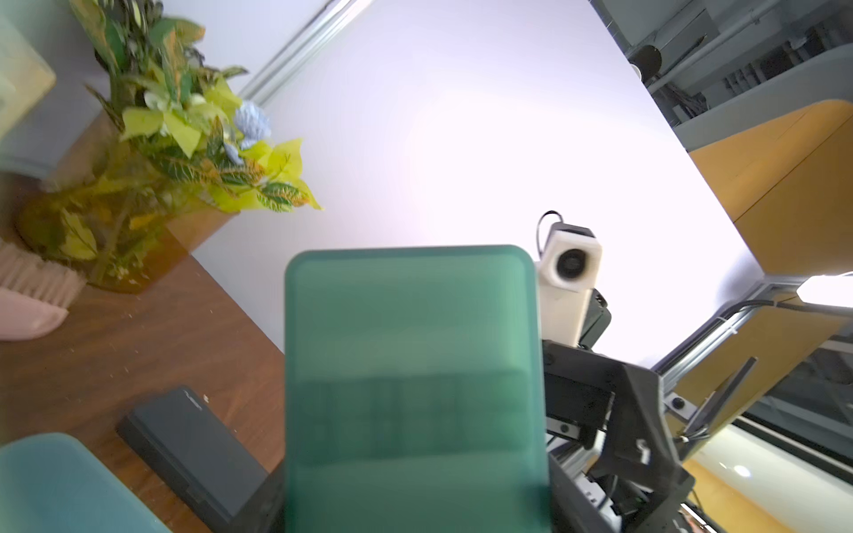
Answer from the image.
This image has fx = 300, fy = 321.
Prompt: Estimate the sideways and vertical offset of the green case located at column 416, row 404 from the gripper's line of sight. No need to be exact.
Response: 0 cm left, 3 cm up

